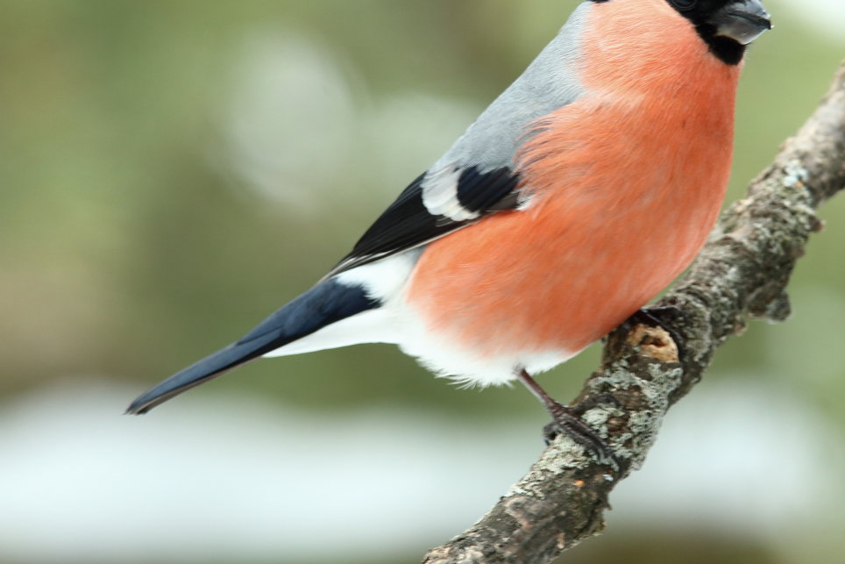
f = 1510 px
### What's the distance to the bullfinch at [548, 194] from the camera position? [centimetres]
Approximately 27.7 cm.

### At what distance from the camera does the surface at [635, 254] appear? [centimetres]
Around 27.6 cm.

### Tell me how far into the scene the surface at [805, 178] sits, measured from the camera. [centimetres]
About 31.2 cm from the camera.

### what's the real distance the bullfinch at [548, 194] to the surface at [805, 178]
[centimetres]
Around 6.4 cm.

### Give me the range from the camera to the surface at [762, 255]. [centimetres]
I'd say 30.3 cm.

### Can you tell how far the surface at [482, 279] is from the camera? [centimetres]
The surface at [482, 279] sits about 28.2 cm away.

